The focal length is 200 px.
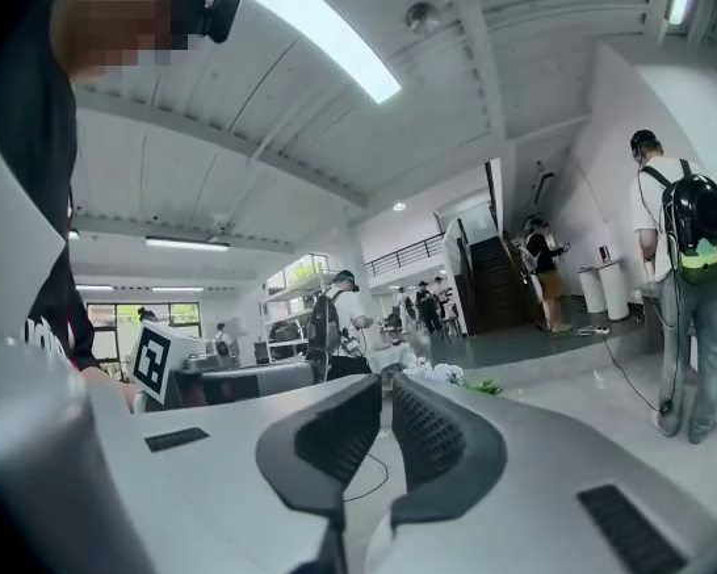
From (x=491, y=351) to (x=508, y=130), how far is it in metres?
2.926

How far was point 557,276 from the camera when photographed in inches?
77.52

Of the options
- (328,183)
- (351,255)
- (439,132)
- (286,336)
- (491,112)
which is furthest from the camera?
(286,336)

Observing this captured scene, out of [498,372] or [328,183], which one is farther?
[328,183]

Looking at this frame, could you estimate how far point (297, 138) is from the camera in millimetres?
1687

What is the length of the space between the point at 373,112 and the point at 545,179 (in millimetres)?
2835

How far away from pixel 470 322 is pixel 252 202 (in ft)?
14.860

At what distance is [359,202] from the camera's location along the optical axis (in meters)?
2.802

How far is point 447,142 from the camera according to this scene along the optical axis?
1.889 metres

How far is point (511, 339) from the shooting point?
2.561 meters

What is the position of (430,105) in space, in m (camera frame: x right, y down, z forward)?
(0.635, -1.761, 1.415)

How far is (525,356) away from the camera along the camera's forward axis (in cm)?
177.2

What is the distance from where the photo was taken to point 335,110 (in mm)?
1444

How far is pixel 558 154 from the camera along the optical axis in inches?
71.16

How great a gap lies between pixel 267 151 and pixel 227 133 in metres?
0.427

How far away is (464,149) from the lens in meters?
1.902

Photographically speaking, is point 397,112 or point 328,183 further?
point 328,183

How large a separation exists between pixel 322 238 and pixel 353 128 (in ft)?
6.824

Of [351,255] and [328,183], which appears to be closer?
[328,183]

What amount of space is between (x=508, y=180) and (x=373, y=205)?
2.199 metres

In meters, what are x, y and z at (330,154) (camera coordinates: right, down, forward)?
(-0.354, -1.474, 1.979)

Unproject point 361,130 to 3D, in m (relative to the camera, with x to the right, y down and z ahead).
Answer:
(-0.012, -1.585, 1.701)

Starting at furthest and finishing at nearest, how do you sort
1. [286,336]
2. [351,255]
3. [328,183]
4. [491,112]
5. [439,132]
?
[286,336], [351,255], [328,183], [439,132], [491,112]
